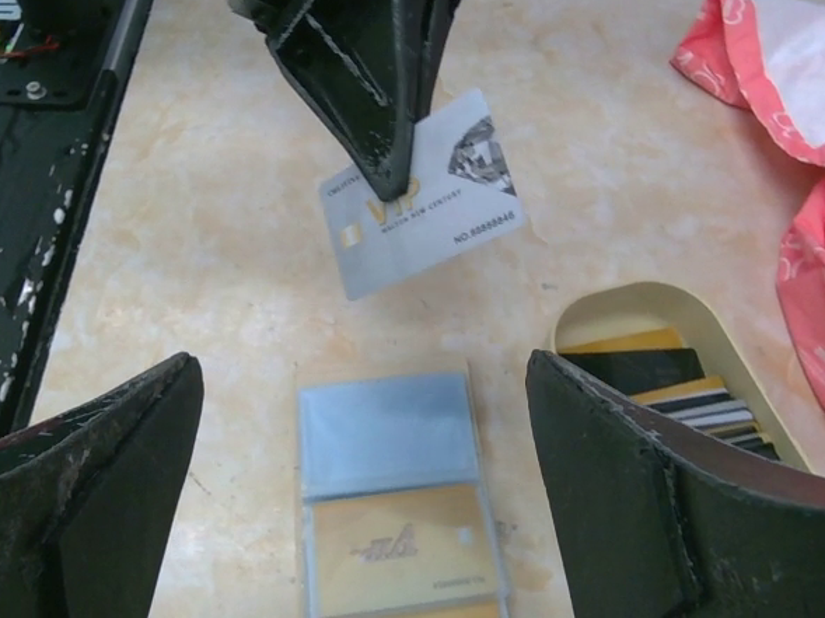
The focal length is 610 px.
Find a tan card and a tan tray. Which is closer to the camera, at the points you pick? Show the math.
Tan card: at (402, 541), depth ≈ 29.9 cm
Tan tray: at (645, 306), depth ≈ 36.3 cm
Compare the depths: 29.9 < 36.3
Answer: tan card
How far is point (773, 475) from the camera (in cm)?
7.9
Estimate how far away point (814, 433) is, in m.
0.347
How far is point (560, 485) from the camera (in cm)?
12.3
